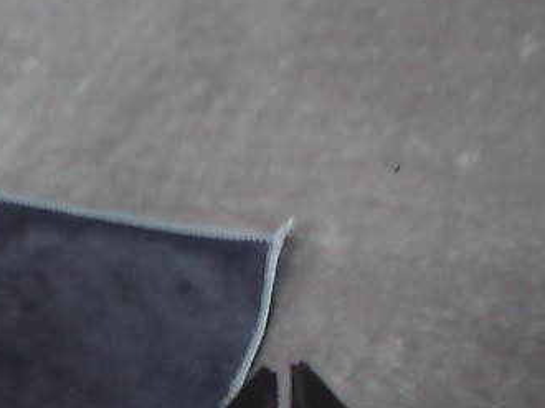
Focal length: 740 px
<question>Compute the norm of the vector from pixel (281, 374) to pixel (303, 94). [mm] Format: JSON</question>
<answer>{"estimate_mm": 202}</answer>
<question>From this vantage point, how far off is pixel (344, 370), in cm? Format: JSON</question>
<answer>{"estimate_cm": 36.9}</answer>
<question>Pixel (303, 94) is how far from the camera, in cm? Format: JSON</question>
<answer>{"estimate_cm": 50.2}</answer>
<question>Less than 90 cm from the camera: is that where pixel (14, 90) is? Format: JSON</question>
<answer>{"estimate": true}</answer>
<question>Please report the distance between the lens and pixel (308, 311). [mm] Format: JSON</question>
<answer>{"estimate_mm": 398}</answer>
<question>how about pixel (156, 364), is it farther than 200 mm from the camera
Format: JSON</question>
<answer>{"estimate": true}</answer>
